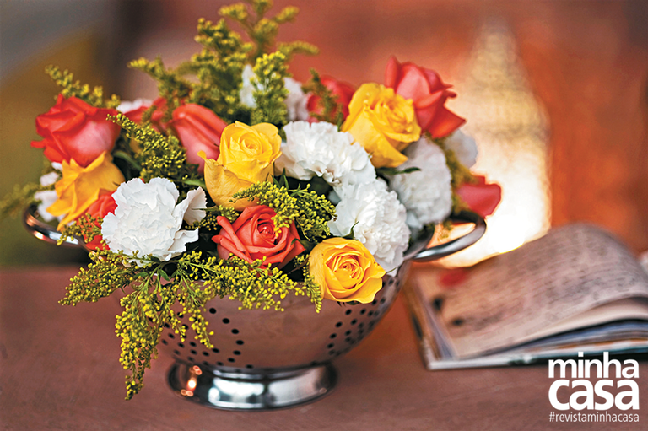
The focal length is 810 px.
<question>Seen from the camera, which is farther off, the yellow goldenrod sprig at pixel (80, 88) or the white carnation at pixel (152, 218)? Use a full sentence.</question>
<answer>Between the yellow goldenrod sprig at pixel (80, 88) and the white carnation at pixel (152, 218), the object deeper in the scene is the yellow goldenrod sprig.</answer>
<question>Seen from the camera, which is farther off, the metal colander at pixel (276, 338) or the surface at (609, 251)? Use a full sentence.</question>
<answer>Between the metal colander at pixel (276, 338) and the surface at (609, 251), the object deeper in the scene is the surface at (609, 251).</answer>
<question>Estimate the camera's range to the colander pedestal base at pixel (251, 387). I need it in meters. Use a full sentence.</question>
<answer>The colander pedestal base at pixel (251, 387) lies at roughly 0.570 m from the camera.</answer>
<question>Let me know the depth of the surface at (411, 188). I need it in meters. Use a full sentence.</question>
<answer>Along the camera's viewing axis, the surface at (411, 188) is 0.551 m out.</answer>
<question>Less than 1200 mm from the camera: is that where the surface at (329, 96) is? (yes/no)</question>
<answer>yes</answer>
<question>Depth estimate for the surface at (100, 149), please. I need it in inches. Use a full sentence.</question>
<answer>The estimated depth of the surface at (100, 149) from the camera is 21.0 in.</answer>
